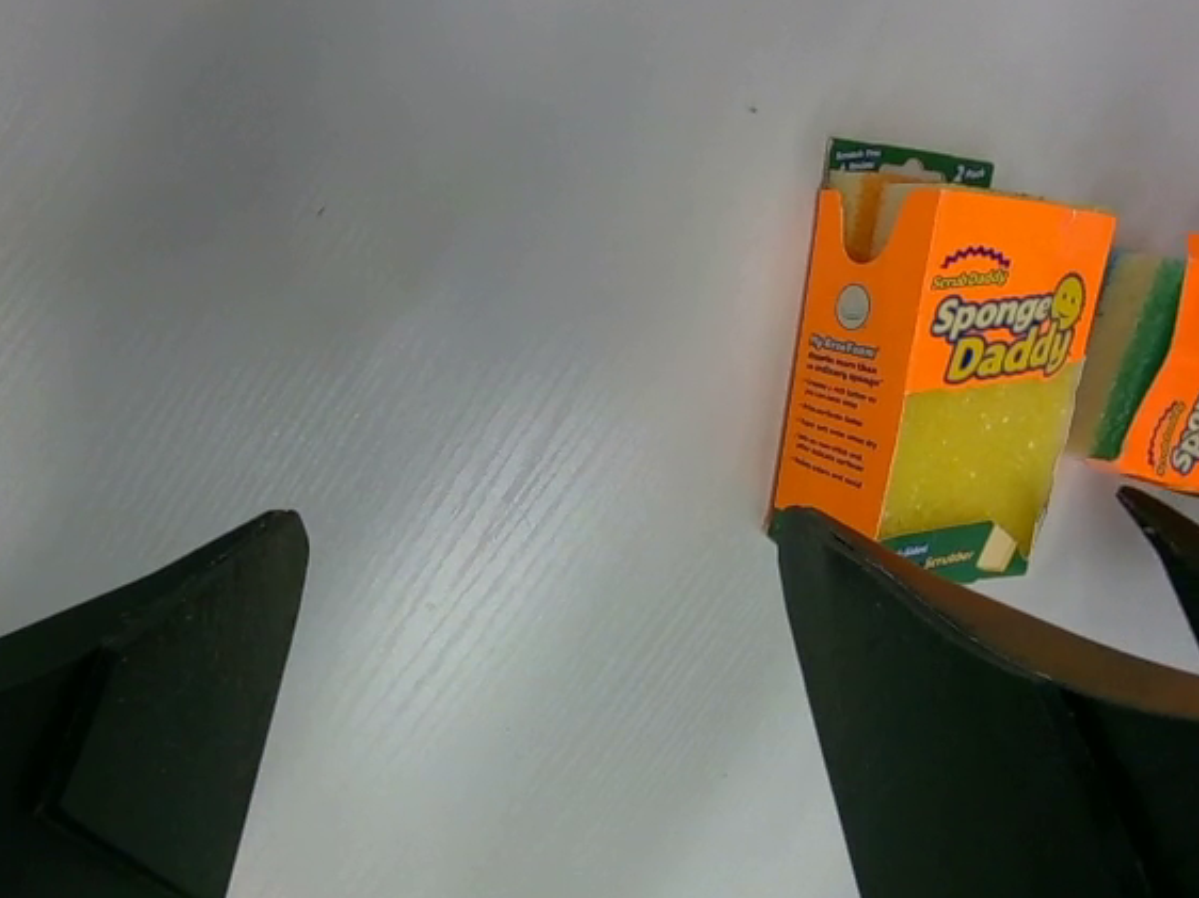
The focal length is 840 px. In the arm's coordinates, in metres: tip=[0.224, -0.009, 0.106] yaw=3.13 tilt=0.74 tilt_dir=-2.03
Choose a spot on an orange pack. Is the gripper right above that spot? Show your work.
Orange pack: pixel (941, 335)
Going straight down, the gripper lands at: (421, 426)
Gap right in the image ≈ 0.136 m
Gap up in the image ≈ 0.025 m
Image right, in the arm's axes = (cos(yaw), sin(yaw)) = (cos(3.13), sin(3.13)) = (-1.000, 0.012)
Image up, in the arm's axes = (-sin(yaw), cos(yaw)) = (-0.012, -1.000)
Move = gap right * image right + gap up * image up = 0.136 * (-1.000, 0.012) + 0.025 * (-0.012, -1.000) = (-0.136, -0.023) m
Target = tip + move = (0.224, -0.009) + (-0.136, -0.023) = (0.088, -0.032) m
Length of the move = sqrt((-0.136)^2 + (-0.023)^2) = 0.138 m
Lined up (within 0.02 m)? 0.138 >= 0.02, so no
